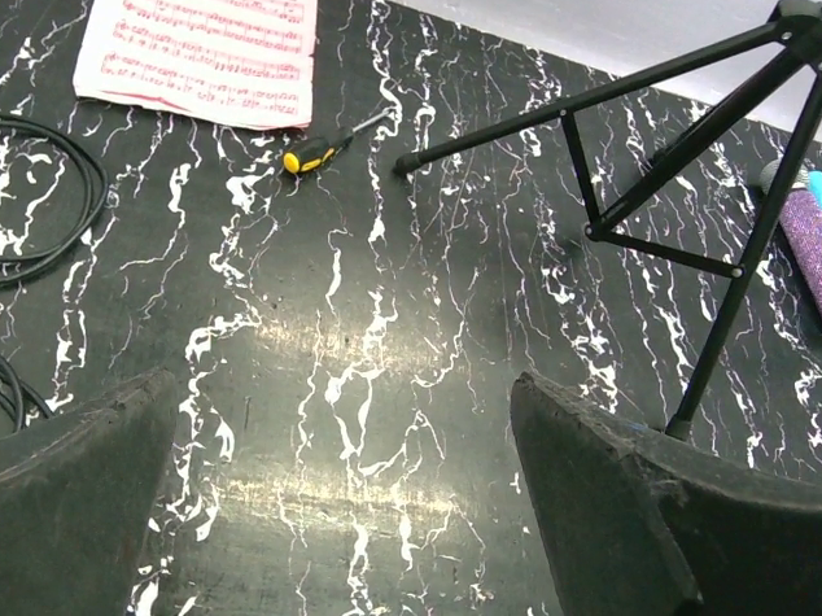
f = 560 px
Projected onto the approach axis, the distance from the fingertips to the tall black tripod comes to 28.8 centimetres.
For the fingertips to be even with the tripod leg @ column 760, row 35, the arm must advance 30.1 centimetres.
